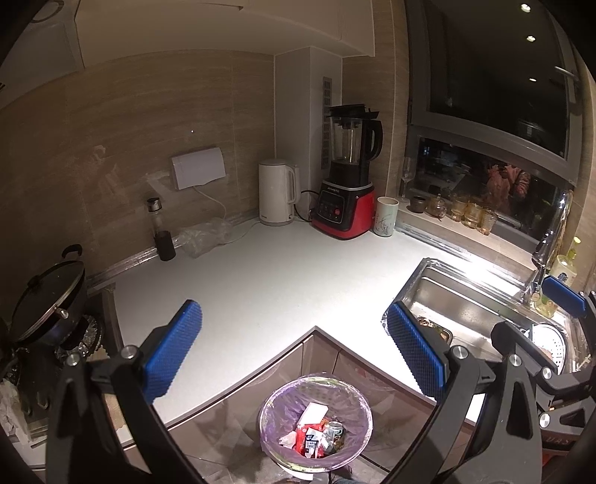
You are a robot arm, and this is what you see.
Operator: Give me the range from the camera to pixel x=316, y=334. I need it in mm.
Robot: 527
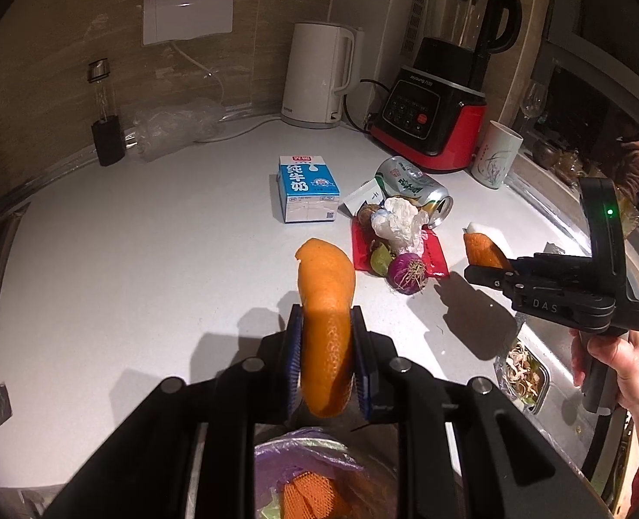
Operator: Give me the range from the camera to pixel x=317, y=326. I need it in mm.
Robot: 110
